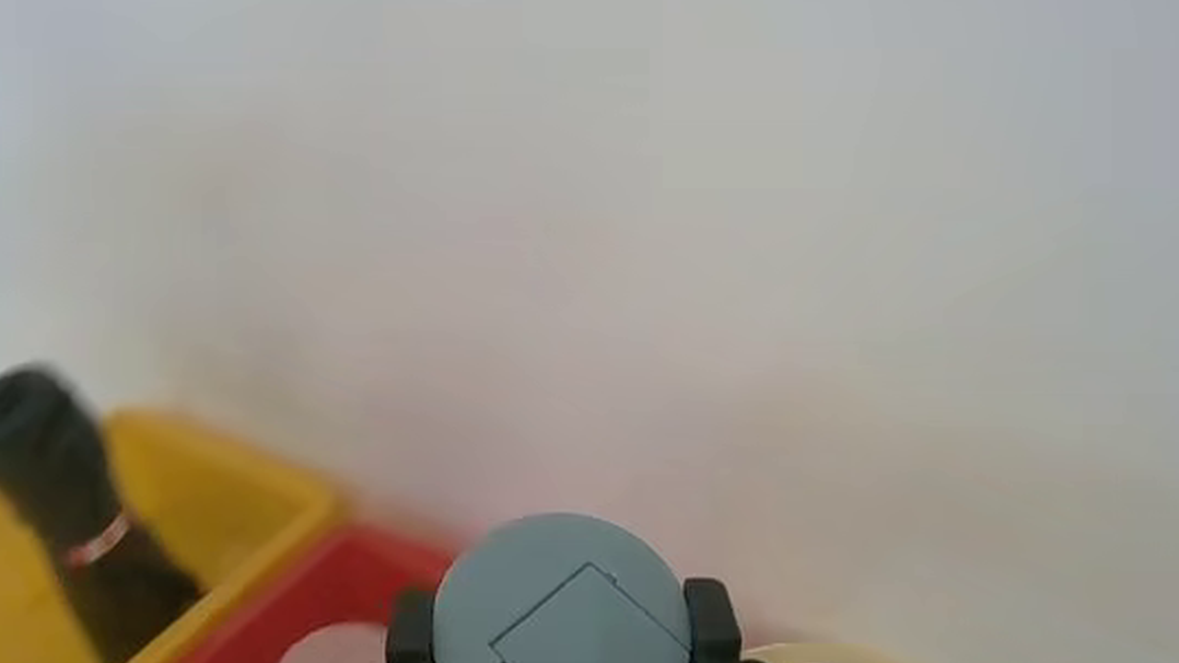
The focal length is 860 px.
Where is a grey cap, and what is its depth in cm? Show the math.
Pixel: (561, 655)
Endpoints: (434, 653), (690, 653)
Size in pixels = 690 - 434 = 256 px
Real size: about 4.7 cm
Depth = focal length * real size / size in pixels = 860 * 4.7 / 256 = 15.8 cm
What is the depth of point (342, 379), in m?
0.392
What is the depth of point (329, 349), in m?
0.384
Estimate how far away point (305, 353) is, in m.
0.397
